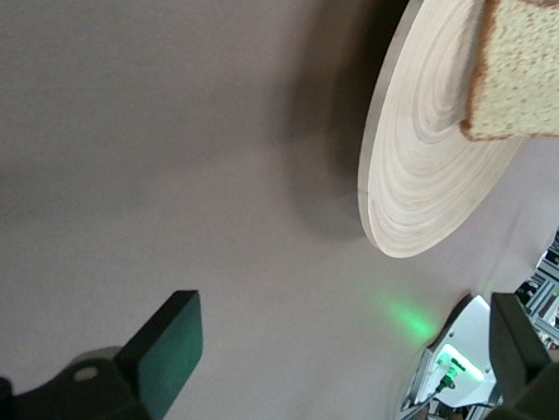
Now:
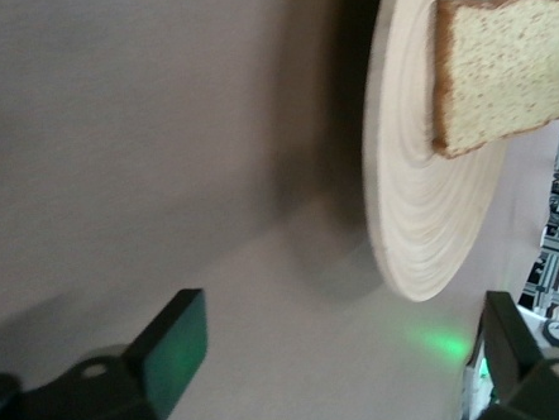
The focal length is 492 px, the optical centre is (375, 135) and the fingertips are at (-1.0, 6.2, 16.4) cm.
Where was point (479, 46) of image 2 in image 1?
[522, 39]
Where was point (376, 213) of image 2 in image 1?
[366, 159]
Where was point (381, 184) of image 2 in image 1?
[378, 136]
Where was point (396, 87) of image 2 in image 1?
[420, 63]
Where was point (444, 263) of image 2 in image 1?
[423, 234]
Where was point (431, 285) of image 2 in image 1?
[405, 247]
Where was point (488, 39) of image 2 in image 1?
[533, 35]
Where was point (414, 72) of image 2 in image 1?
[443, 54]
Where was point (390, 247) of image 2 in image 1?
[372, 195]
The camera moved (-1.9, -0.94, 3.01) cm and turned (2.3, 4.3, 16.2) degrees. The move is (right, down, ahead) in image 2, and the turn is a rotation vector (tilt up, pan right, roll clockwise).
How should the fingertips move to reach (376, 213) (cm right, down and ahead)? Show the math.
Match in image 1: (366, 159)
Lens distortion: small
Without the rotation = (366, 159) rotated by (-2.3, -4.3, -16.2) degrees = (339, 185)
Parallax in x = 339 - 376 = -37 px
Pixels from centre = 339 - 375 = -36 px
Depth = (focal length * move right - pixels from centre * move ahead) / parallax = (492 * (-1.9) - (-36) * 3.01) / (-37) = (-934.8 - (-108.36)) / (-37) = -826.44 / (-37) = 22.3 cm
Right of the camera = (x - centre x) * depth / focal length = (376 - 375) * 22.3 / 492 = 0.0 cm
Down from the camera = (y - centre y) * depth / focal length = (213 - 135) * 22.3 / 492 = 3.5 cm
Offset = (right, down, depth) - fingertips = (0.0, 3.5, 22.3) - (-1.0, 6.2, 16.4) = (1.0, -2.7, 5.9) cm
Between the fingers? no
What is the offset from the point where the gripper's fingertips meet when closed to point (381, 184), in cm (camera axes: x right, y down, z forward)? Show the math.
Match in image 1: (378, 136)
Lens distortion: small
Without the rotation = (378, 136) rotated by (-2.3, -4.3, -16.2) degrees = (344, 160)
Parallax in x = 344 - 381 = -37 px
Pixels from centre = 344 - 375 = -31 px
Depth = (focal length * move right - pixels from centre * move ahead) / parallax = (492 * (-1.9) - (-31) * 3.01) / (-37) = (-934.8 - (-93.31)) / (-37) = -841.49 / (-37) = 22.7 cm
Right of the camera = (x - centre x) * depth / focal length = (381 - 375) * 22.7 / 492 = 0.3 cm
Down from the camera = (y - centre y) * depth / focal length = (184 - 135) * 22.7 / 492 = 2.3 cm
Offset = (right, down, depth) - fingertips = (0.3, 2.3, 22.7) - (-1.0, 6.2, 16.4) = (1.3, -3.9, 6.3) cm
Between the fingers? no
